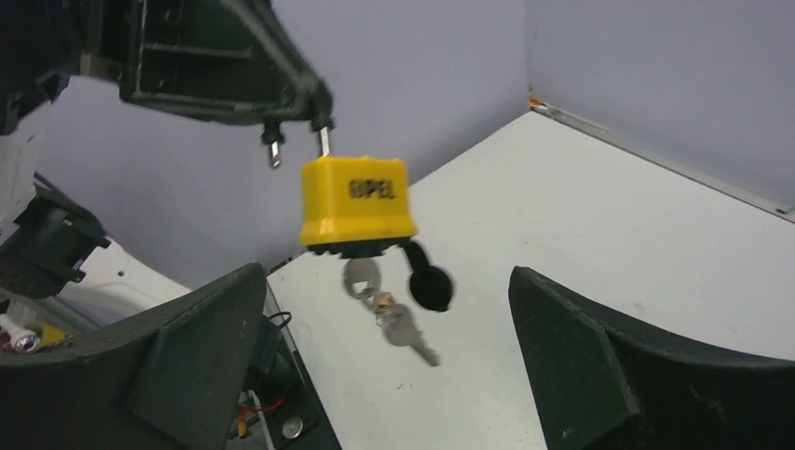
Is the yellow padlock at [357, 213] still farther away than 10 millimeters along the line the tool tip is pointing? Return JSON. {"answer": true}
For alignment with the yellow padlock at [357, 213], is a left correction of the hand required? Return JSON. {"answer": true}
